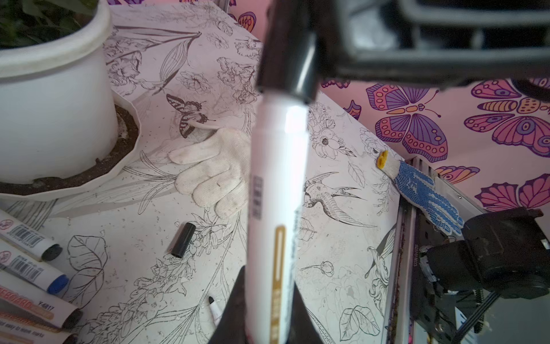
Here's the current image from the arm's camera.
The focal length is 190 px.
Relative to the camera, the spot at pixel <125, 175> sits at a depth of 24 centimeters.
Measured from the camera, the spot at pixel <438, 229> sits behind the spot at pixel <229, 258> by 16 centimeters.
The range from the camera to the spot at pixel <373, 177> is 42 centimeters.
